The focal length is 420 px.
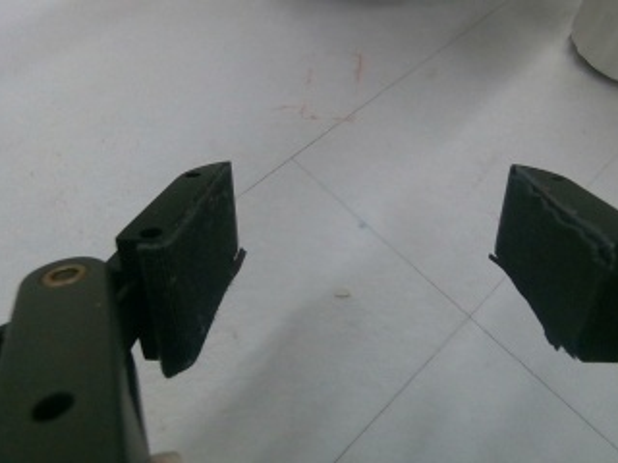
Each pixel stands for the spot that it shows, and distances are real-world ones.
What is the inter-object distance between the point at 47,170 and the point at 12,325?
0.443 ft

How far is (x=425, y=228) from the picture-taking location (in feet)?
0.51

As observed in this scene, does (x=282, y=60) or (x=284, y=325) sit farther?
(x=282, y=60)

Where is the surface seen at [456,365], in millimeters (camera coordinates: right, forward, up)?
(47, 130, -43)

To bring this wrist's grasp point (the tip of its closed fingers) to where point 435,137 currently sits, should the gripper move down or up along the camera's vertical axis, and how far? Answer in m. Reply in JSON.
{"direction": "up", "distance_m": 0.035}

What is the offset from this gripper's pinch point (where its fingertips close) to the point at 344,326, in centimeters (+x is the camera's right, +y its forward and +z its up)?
(-0.1, 3.2, -3.6)

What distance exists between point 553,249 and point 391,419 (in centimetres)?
7.1

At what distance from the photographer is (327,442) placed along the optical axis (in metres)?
0.12

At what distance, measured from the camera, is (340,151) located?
6.84 inches

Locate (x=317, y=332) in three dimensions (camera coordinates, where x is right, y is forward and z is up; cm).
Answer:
(0.3, 13.8, -3.3)

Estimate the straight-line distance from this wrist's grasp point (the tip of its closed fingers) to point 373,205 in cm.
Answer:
5.5

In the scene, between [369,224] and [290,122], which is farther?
[290,122]

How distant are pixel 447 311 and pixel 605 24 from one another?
141mm

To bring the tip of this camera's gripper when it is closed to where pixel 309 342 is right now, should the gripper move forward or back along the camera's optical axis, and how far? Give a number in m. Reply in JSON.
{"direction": "forward", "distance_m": 0.030}

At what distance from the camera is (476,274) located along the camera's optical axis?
0.472 feet

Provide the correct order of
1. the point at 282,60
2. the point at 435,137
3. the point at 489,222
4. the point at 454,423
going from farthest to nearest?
the point at 282,60 > the point at 435,137 > the point at 489,222 > the point at 454,423

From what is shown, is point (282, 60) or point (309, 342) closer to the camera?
point (309, 342)

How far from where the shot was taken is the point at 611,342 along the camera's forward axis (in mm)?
76

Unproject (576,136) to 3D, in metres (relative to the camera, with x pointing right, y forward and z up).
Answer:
(0.114, 0.170, 0.041)

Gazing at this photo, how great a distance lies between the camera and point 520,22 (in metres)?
0.20

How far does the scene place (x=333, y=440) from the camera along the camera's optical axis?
12.3 centimetres

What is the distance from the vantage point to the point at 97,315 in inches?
2.61

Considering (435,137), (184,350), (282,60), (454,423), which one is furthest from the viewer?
(282,60)

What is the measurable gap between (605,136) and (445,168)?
0.07m

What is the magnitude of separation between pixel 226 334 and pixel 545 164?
0.458ft

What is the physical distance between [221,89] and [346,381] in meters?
0.14

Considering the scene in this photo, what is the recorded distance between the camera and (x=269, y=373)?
0.437ft
